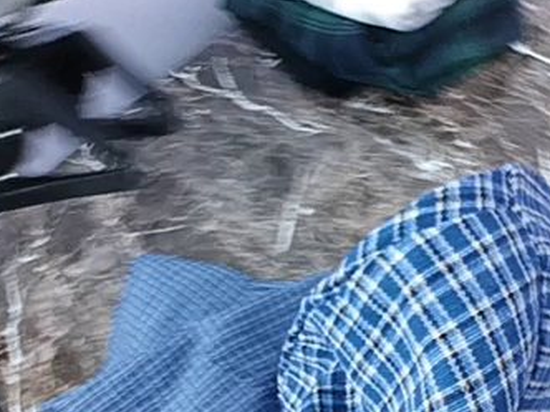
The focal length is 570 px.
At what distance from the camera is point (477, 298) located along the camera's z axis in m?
0.11

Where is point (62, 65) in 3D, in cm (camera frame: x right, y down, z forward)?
(-11.7, -7.8, 29.2)

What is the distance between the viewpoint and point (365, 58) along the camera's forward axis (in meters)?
0.49

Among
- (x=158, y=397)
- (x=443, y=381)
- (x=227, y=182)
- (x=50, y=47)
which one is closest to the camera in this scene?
(x=443, y=381)

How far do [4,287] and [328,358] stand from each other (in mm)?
604

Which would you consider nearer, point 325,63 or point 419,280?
point 419,280

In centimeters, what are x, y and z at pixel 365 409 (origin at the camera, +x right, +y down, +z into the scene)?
(1.8, 4.1, 10.7)

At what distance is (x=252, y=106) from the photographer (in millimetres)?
606

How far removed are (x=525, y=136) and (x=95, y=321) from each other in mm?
422

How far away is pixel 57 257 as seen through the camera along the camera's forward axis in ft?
1.98

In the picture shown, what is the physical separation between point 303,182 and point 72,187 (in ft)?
0.96

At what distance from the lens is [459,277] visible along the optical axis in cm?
11.1

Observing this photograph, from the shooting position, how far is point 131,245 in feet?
1.83

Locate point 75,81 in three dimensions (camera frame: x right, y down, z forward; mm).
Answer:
(-113, -70, 302)

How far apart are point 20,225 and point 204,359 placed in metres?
0.44

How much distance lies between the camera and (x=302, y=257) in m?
0.46

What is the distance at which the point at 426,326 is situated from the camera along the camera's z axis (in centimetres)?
10.7

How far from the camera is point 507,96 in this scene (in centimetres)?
46.3

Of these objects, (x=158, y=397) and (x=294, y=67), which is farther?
(x=294, y=67)

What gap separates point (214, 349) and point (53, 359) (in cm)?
24.9

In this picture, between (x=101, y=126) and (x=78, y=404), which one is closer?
(x=101, y=126)

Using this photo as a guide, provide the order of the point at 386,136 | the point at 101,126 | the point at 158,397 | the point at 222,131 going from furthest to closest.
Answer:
the point at 222,131 → the point at 386,136 → the point at 158,397 → the point at 101,126

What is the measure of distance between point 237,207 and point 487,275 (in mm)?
422
